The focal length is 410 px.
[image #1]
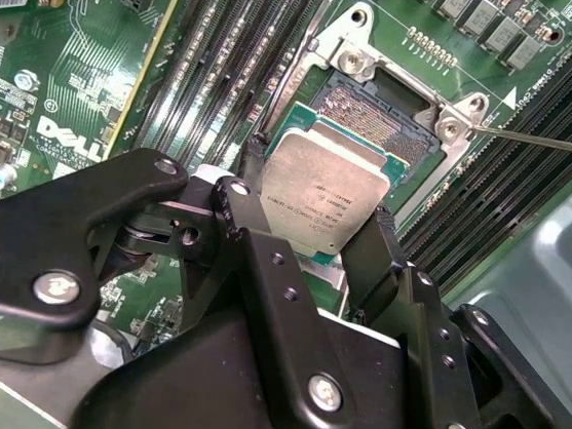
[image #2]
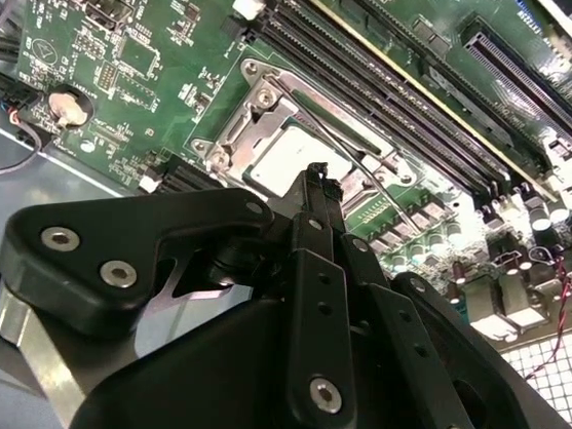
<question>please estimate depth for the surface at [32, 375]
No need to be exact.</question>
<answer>78 millimetres</answer>
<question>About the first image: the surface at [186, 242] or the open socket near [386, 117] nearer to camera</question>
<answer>the surface at [186, 242]</answer>
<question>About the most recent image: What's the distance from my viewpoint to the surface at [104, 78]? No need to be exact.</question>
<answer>198 millimetres</answer>
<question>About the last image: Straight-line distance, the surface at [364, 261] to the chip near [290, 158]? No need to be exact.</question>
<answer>96 millimetres</answer>
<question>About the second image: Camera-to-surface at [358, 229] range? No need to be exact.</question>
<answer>241 millimetres</answer>
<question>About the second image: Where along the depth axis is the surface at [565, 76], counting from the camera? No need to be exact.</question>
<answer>159 millimetres</answer>
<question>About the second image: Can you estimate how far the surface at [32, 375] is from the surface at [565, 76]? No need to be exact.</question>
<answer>198 millimetres</answer>
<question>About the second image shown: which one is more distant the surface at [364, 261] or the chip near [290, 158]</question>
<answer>the chip near [290, 158]</answer>
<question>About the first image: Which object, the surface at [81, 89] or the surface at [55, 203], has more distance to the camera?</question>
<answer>the surface at [81, 89]</answer>
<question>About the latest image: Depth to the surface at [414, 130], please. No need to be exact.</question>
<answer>187 millimetres</answer>
